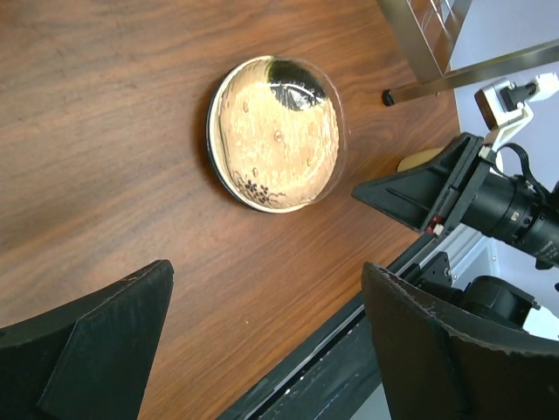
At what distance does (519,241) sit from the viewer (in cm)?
31.1

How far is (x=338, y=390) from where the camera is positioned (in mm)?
445

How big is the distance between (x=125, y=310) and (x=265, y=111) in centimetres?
27.1

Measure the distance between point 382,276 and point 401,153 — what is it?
42.0 cm

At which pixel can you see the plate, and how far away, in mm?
[278,131], 350 mm

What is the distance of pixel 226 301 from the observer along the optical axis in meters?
0.341

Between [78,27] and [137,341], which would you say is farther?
[78,27]

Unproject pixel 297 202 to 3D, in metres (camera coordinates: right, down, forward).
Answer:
(0.013, -0.011, 0.357)

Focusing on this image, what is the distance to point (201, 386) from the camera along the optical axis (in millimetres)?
330

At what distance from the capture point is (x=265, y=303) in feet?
1.213

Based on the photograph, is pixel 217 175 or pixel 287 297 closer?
pixel 217 175

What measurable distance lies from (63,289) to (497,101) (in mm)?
394

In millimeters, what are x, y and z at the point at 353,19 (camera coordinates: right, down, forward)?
(85, -241, 423)

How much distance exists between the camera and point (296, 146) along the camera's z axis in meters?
0.363

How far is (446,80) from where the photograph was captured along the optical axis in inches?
15.77

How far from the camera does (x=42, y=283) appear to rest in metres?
0.247

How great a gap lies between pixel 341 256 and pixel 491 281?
0.670ft

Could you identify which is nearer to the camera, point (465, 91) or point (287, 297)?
point (287, 297)
